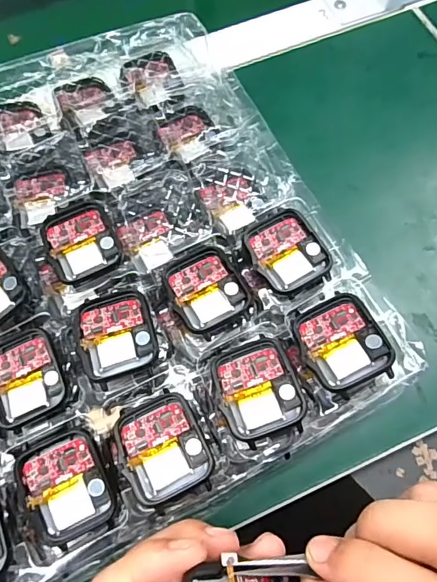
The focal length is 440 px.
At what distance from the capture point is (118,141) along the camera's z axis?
26.9 centimetres

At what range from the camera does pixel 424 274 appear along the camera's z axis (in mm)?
291

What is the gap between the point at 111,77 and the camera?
29.1cm

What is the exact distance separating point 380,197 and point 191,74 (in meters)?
0.156

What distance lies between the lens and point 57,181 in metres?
0.265

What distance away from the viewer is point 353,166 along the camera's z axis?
0.321 metres

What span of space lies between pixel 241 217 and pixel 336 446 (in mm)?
146

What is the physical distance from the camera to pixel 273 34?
36.0 cm

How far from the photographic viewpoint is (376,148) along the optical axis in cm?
32.4

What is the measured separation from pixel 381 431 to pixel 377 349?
80 millimetres

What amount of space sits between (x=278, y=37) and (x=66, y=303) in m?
0.283

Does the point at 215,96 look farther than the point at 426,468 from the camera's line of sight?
No

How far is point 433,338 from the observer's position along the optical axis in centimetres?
27.7

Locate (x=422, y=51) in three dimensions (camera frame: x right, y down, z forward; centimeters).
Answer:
(16.4, -19.3, 35.5)

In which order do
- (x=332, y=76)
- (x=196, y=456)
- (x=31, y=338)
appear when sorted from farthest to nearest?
(x=332, y=76)
(x=31, y=338)
(x=196, y=456)

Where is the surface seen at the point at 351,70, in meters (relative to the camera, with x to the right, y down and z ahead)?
(0.106, -0.176, 0.349)

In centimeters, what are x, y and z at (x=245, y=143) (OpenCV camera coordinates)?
(1.6, -9.0, 26.6)

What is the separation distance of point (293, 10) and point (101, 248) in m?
0.282

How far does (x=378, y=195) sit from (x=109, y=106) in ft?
0.643

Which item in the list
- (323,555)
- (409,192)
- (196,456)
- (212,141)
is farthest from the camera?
(409,192)

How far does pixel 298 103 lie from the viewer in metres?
0.336

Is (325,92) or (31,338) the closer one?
(31,338)

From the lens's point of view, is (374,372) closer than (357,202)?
Yes
